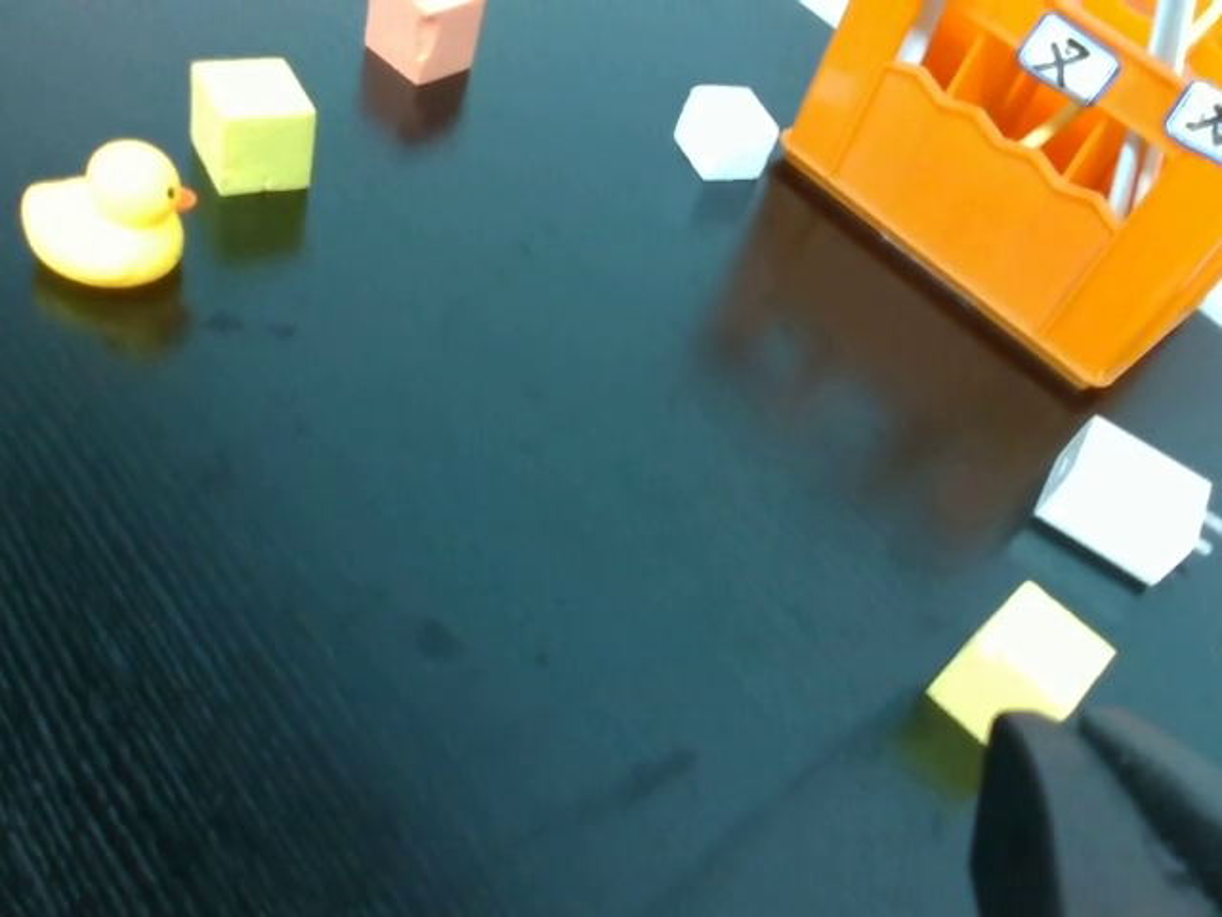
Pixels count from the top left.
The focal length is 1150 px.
Can I get the width of the yellow toy duck? Roughly is fine. Tell me briefly.
About 5 centimeters.
The yellow cube at (1033, 658) — real length? Roughly is fine. Tell me briefly.
5 centimeters.
What is the Euclidean distance between the yellow toy duck at (104, 228) and the yellow cube at (1033, 658)? Roughly is fine. Tell me briefly.
Best guess: 32 centimeters.
Please tell me the depth of the yellow toy duck as seen from the camera. Roughly is fine. Tell me briefly.
Close to 37 centimeters.
